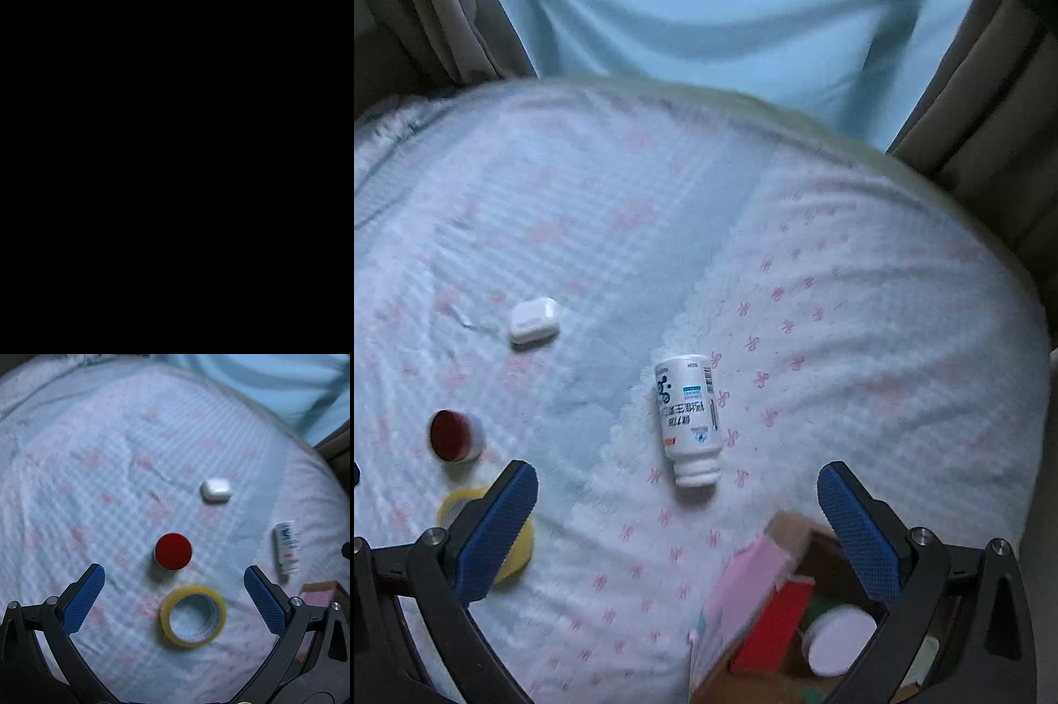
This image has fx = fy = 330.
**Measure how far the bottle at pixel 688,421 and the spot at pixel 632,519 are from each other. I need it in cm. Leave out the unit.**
10.8

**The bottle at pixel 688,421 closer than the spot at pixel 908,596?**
Nope.

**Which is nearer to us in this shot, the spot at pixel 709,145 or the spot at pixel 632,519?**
spot at pixel 632,519

